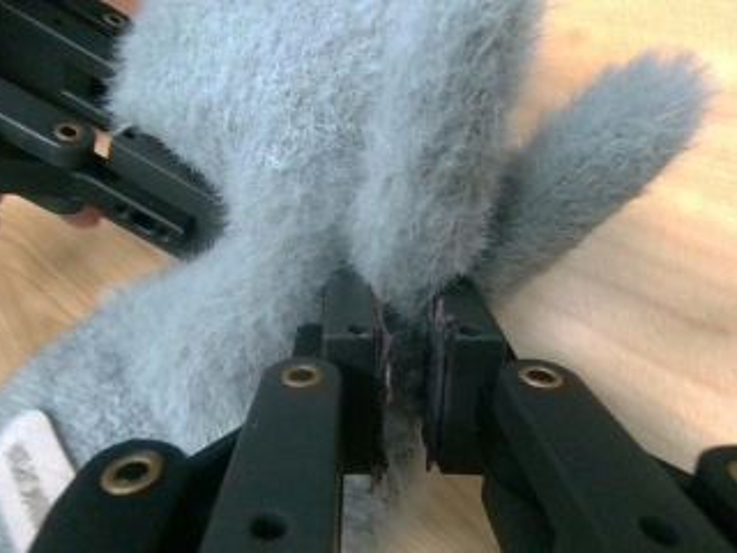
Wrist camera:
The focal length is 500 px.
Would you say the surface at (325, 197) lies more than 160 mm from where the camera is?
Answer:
No
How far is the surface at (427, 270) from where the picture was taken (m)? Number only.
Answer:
0.088
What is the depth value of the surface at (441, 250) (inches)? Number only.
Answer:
3.4
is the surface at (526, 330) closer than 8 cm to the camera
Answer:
No
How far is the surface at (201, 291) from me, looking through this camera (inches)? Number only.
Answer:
4.1
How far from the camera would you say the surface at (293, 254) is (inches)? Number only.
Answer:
3.6
